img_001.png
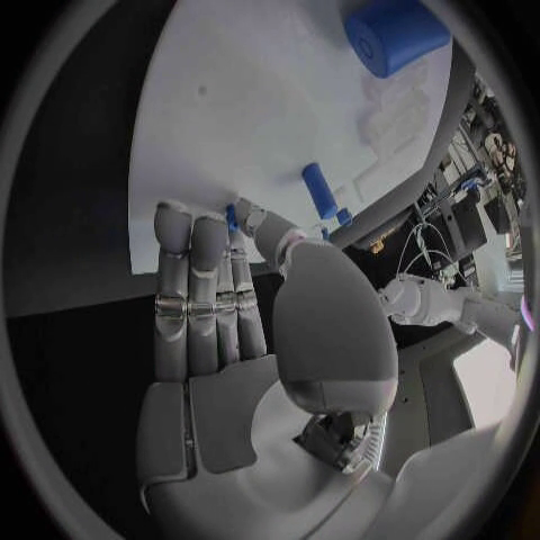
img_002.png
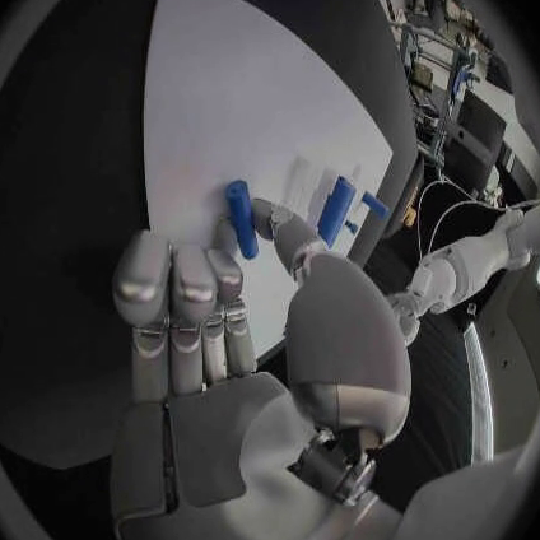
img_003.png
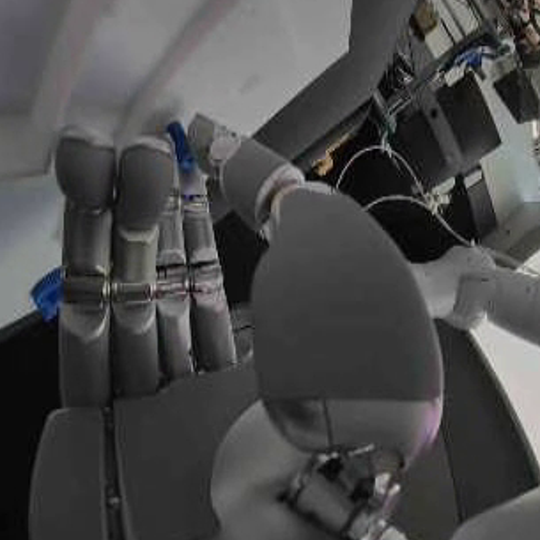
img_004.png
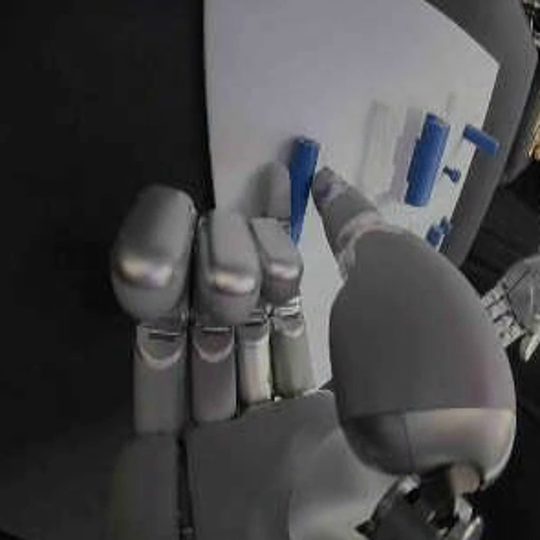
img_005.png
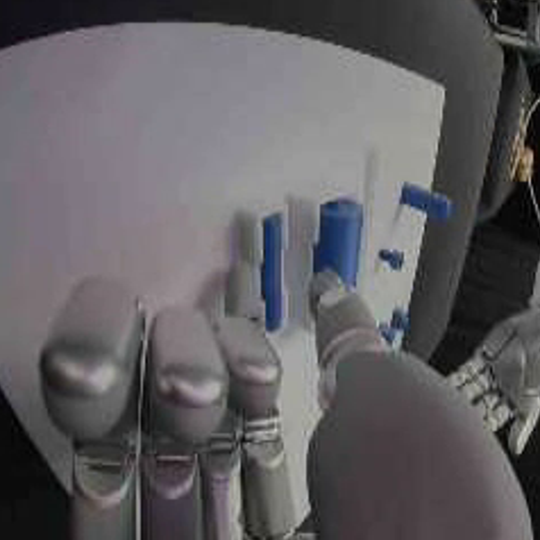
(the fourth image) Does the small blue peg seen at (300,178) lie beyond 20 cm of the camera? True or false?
false
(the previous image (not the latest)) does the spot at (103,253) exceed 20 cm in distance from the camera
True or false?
false
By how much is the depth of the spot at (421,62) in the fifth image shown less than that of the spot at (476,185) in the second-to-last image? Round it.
13 cm
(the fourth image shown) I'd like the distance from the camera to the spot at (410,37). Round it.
approx. 12 cm
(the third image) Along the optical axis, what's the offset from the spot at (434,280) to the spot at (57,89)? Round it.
approx. -33 cm
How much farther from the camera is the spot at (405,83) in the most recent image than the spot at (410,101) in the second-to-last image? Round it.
7 cm
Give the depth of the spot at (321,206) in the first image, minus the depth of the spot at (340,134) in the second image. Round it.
-4 cm
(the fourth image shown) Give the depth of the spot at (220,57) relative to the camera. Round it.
approx. 9 cm
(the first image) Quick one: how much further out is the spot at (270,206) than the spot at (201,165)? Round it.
approx. 8 cm
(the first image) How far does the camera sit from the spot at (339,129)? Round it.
approx. 10 cm
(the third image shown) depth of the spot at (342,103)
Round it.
approx. 38 cm
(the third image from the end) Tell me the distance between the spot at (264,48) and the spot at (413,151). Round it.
approx. 122 cm
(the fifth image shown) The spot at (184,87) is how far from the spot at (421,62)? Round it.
approx. 22 cm
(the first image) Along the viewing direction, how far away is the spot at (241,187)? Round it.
approx. 12 cm
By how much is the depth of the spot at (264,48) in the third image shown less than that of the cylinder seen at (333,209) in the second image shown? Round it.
5 cm
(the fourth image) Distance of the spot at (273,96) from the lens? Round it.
approx. 11 cm
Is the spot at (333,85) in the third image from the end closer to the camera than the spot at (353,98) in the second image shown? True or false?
false
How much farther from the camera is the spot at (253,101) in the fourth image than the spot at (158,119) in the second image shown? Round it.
5 cm
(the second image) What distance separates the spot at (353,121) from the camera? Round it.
approx. 14 cm
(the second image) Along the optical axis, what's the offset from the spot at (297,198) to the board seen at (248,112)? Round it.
approx. -7 cm
